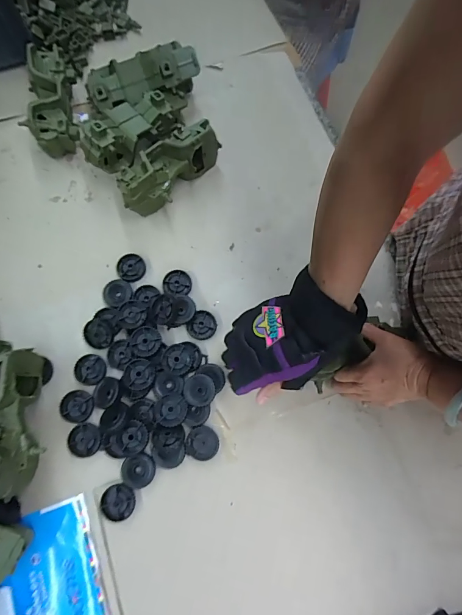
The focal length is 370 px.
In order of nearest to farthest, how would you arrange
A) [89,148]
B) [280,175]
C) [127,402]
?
1. [127,402]
2. [89,148]
3. [280,175]

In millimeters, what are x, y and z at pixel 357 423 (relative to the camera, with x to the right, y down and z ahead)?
(178, 163, 515)

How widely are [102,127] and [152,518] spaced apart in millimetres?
561

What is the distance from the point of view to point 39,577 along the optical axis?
1.527 feet

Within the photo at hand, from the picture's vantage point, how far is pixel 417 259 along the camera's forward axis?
0.396 metres

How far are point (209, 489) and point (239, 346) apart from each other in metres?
0.199

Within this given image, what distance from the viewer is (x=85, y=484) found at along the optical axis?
0.489 m

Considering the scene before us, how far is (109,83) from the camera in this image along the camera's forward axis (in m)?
0.606

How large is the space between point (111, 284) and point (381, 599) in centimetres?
55.2

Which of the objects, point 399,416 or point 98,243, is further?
point 98,243

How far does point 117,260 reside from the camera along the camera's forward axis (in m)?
0.581

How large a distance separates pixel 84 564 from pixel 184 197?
0.543 m

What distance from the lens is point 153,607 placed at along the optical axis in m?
0.452

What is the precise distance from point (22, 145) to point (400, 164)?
2.124ft

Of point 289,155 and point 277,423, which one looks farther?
point 289,155

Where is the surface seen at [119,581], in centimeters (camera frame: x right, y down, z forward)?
(-14.0, 34.3, 45.9)

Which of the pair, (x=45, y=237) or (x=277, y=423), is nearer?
(x=277, y=423)

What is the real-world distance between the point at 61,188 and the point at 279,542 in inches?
25.01

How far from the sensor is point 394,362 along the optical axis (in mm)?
441

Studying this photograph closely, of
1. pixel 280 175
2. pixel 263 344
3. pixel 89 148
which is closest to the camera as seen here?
pixel 263 344

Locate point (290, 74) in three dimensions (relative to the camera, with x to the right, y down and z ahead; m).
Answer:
(0.111, -0.434, 0.682)

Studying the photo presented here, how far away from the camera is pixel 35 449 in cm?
45.7

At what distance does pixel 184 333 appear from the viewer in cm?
55.1
